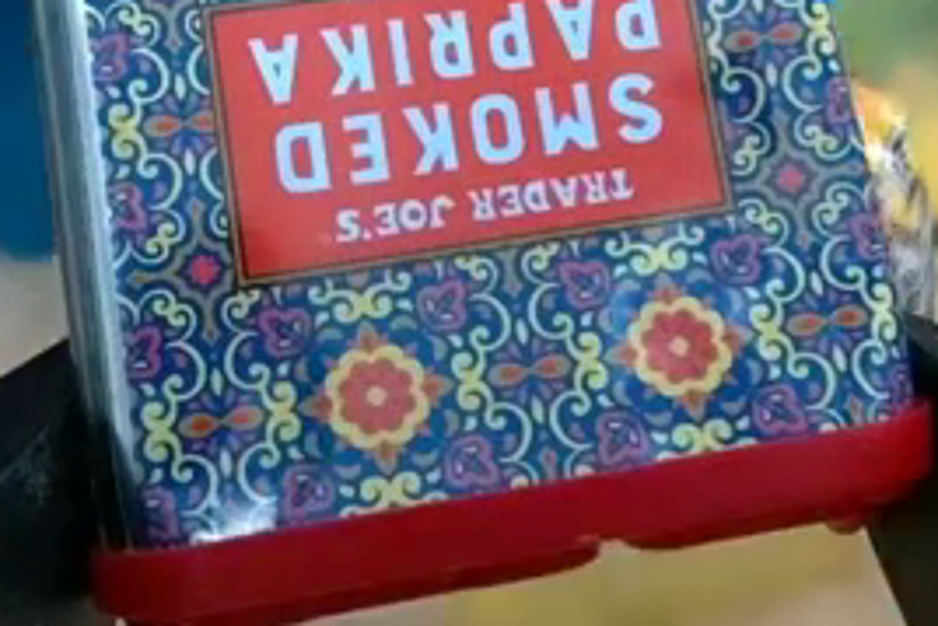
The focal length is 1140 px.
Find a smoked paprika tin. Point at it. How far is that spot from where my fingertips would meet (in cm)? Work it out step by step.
Where the fingertips would meet: at (521, 371), depth ≈ 10.9 cm
Smoked paprika tin: at (481, 309), depth ≈ 8.5 cm
Ahead = object depth − fingertip depth = 8.5 − 10.9 = -2.4 cm
Right of the fingertips ≈ -0.5 cm
Down from the fingertips ≈ -0.9 cm
Distance = √(ahead² + right² + down²) = √((-2.4)² + (-0.5)² + (-0.9)²) = 2.6 cm
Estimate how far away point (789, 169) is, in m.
0.088
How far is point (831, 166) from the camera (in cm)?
8.8
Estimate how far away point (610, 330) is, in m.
0.085
